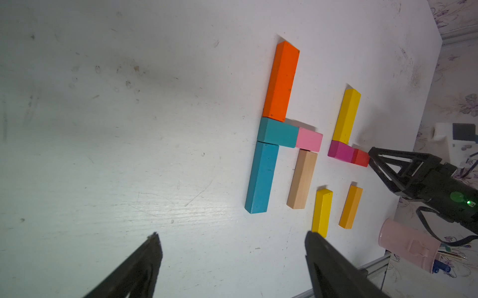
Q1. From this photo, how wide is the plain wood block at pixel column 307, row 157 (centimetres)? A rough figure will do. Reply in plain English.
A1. About 3 cm across.

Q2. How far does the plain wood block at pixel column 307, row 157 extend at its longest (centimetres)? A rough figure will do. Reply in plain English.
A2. Around 9 cm long.

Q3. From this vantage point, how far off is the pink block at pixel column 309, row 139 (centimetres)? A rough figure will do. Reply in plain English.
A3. 25 cm, roughly.

